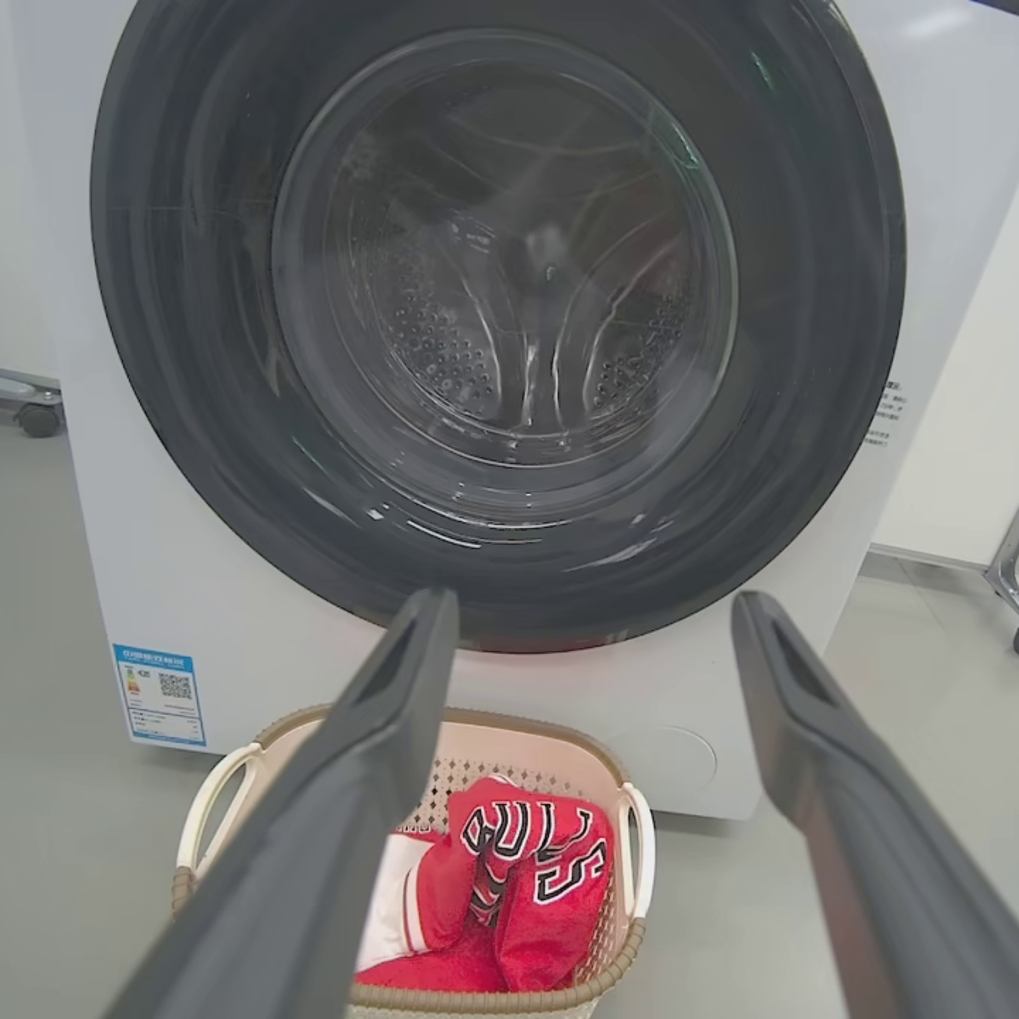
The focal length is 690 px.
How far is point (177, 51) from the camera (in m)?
0.317
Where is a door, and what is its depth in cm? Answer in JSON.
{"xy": [166, 285], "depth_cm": 36.7}
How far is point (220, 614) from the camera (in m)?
0.499
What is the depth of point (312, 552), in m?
0.448
